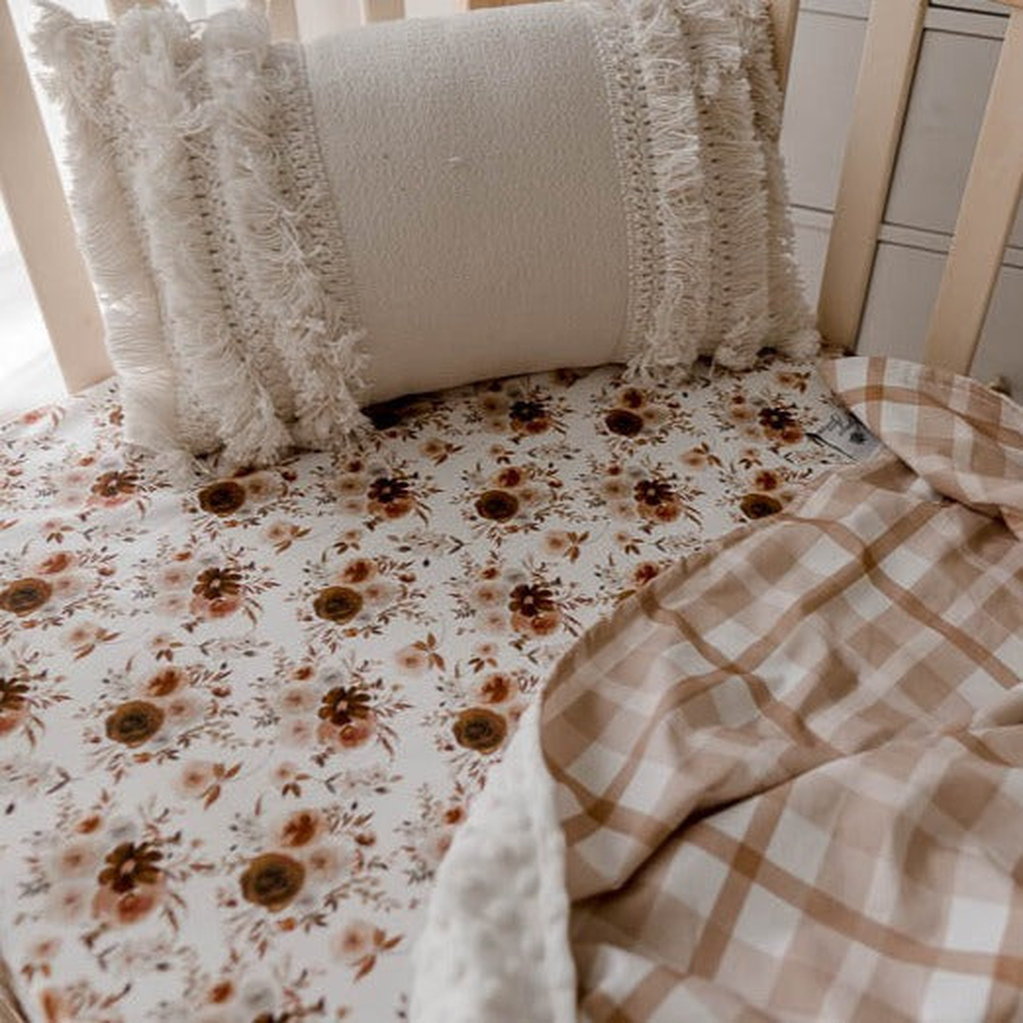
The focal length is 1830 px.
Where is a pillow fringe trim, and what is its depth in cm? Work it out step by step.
Pixel: (277, 238)
Opposite edges: (218, 14), (336, 441)
Apparent size = √((336 - 218)² + (441 - 14)²) = 443 px
Actual size ≈ 30.4 cm
Depth = focal length × actual size / apparent size = 1830 × 30.4 / 443 = 125.6 cm
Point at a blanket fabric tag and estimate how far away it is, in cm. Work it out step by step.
Pixel: (847, 436)
Opposite edges: (824, 426), (876, 449)
Apparent size = √((876 - 824)² + (449 - 426)²) = 57 px
Actual size ≈ 4.3 cm
Depth = focal length × actual size / apparent size = 1830 × 4.3 / 57 = 138.1 cm
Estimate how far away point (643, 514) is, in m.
1.293
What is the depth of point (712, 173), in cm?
133.0
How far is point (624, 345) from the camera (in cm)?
137.8
